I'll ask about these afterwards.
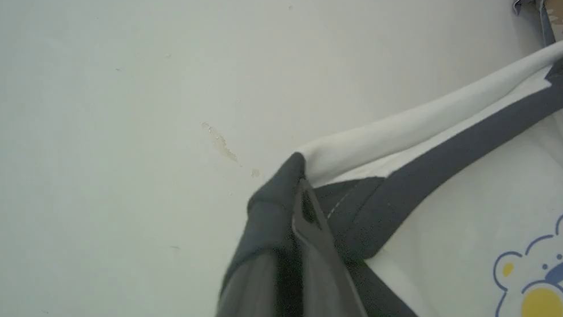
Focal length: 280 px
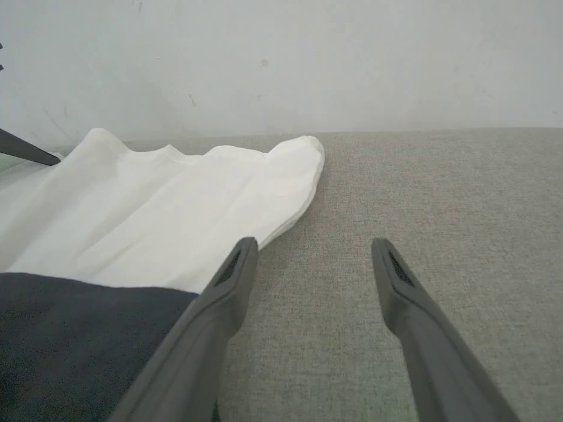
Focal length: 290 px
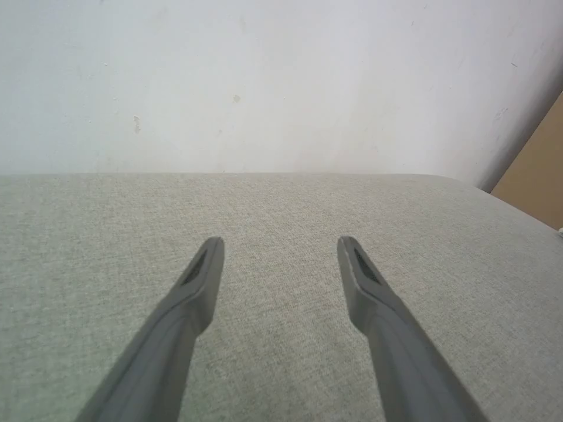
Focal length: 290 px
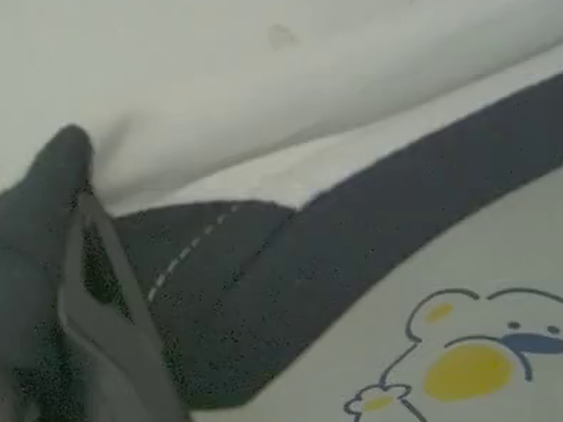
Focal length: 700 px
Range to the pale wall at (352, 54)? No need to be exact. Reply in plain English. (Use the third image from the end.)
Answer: By my estimate, the pale wall at (352, 54) is 39 cm from the camera.
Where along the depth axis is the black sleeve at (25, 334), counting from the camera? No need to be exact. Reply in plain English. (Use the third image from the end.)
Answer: The camera sees the black sleeve at (25, 334) at a depth of 14 cm.
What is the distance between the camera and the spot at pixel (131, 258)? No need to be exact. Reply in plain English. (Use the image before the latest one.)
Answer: The camera sees the spot at pixel (131, 258) at a depth of 17 cm.
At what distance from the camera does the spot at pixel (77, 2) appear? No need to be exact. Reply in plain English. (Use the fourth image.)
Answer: From where the picture was taken, the spot at pixel (77, 2) is about 18 cm away.
